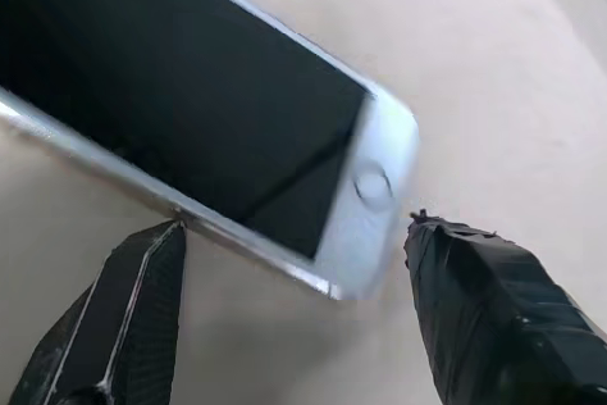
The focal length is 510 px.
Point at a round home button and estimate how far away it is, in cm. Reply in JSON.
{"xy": [373, 185], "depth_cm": 12.1}
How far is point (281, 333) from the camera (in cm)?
10.2
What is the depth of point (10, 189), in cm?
9.1
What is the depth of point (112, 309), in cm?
6.8
